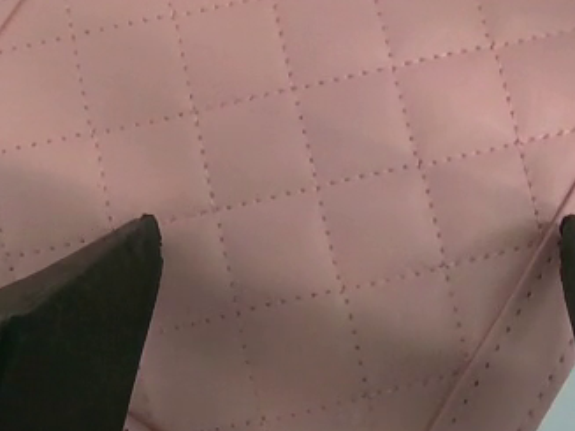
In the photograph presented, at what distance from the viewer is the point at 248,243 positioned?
157mm

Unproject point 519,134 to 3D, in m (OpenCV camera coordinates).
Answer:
(0.054, -0.019, 0.154)

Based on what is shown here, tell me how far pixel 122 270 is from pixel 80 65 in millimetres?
57

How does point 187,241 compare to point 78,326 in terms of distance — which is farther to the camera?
point 187,241

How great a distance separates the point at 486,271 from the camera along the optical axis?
153mm

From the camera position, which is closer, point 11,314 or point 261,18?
point 11,314

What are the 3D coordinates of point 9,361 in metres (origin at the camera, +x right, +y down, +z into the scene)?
(-0.035, 0.018, 0.093)

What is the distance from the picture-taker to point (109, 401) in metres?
0.127

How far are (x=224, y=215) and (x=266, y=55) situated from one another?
38 millimetres

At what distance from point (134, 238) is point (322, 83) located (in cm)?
5.5

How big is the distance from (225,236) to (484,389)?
6.7 centimetres

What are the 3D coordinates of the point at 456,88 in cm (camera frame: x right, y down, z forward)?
(3.9, -2.9, 15.5)

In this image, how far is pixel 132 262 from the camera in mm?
137

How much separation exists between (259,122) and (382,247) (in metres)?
0.040

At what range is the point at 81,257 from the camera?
123mm

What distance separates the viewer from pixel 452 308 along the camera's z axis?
15.3cm

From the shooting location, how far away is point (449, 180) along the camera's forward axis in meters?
0.155

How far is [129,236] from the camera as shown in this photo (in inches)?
5.35

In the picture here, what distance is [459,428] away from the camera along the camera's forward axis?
0.152 metres

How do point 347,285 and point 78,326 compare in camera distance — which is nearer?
point 78,326
